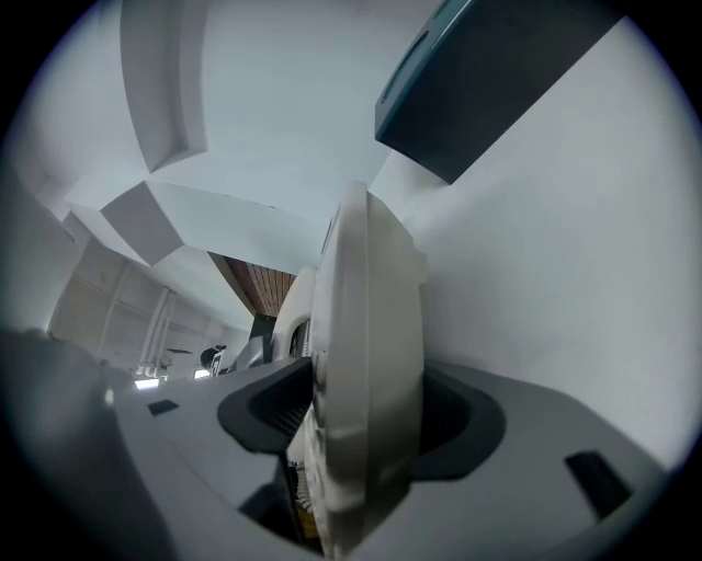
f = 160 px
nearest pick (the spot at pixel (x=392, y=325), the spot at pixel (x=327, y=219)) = The spot at pixel (x=392, y=325).
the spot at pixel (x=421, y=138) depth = 3.3 inches.
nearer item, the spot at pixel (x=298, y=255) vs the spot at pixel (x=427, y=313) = The spot at pixel (x=427, y=313).
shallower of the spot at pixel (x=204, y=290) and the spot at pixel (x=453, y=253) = The spot at pixel (x=453, y=253).
